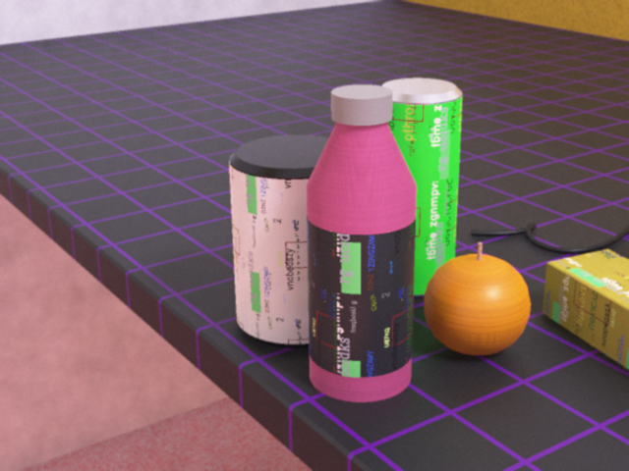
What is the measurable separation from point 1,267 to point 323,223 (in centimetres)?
121.9

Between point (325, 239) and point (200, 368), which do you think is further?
point (200, 368)

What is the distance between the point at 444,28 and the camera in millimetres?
1532

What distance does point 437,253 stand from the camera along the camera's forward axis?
1.959 ft

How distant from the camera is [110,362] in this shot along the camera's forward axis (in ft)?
5.714

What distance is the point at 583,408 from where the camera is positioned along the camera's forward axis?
48.8 cm

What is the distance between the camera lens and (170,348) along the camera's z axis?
1.808 metres

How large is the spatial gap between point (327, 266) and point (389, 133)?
0.073 metres

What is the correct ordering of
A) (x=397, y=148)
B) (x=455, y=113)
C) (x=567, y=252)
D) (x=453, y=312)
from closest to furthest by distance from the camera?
(x=397, y=148)
(x=453, y=312)
(x=455, y=113)
(x=567, y=252)

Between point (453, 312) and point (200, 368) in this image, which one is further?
point (200, 368)

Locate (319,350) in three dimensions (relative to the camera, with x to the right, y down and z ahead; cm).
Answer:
(0.3, 6.1, 49.7)

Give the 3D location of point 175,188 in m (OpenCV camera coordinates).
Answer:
(-0.120, -0.040, 0.817)

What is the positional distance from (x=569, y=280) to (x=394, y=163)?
0.159 m

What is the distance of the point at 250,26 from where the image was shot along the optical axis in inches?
62.28

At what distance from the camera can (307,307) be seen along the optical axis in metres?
0.537

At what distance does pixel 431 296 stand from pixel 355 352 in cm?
6.7

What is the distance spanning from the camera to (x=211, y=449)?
1.754 meters

